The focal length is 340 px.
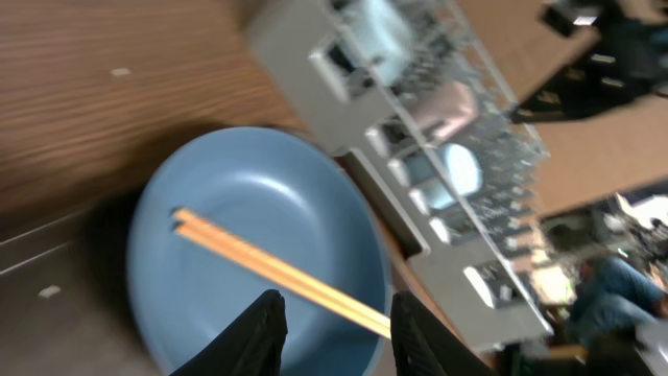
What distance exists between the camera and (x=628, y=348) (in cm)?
36.0

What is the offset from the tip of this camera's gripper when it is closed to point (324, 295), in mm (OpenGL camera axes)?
(-8, -45, -157)

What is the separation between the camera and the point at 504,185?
0.552m

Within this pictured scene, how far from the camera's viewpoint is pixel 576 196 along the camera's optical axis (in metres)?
0.833

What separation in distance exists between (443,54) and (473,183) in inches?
17.89

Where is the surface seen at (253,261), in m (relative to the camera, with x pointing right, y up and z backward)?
(-0.059, -0.052, -0.241)

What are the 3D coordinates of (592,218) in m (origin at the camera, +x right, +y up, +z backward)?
(2.027, -0.240, -2.657)

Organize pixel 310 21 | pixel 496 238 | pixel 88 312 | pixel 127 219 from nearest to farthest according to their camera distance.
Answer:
pixel 88 312 → pixel 127 219 → pixel 310 21 → pixel 496 238

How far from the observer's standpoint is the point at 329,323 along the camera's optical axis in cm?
28.3

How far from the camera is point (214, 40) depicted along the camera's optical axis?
33.8cm

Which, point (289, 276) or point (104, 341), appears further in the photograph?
point (289, 276)

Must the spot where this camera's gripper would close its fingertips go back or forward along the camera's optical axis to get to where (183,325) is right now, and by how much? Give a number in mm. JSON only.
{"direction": "forward", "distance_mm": 118}

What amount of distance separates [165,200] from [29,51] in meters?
0.136

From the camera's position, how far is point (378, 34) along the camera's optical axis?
0.386 meters

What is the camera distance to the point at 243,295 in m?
0.252

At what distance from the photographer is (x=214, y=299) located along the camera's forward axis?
0.236m

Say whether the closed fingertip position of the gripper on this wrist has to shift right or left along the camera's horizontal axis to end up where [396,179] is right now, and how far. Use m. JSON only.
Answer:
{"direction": "right", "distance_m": 0.065}

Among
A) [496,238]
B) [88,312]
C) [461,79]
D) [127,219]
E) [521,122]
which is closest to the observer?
[88,312]

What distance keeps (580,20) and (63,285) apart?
44.6cm

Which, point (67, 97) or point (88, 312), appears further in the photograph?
point (67, 97)

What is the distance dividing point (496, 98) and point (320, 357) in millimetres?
668

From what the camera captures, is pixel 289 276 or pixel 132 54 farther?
pixel 132 54

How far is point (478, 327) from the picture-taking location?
402mm

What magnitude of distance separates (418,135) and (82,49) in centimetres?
28.5

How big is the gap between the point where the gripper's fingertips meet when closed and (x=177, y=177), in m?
0.164

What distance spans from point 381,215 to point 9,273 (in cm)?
32.2

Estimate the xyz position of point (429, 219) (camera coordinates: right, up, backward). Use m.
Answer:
(0.101, -0.034, -0.368)
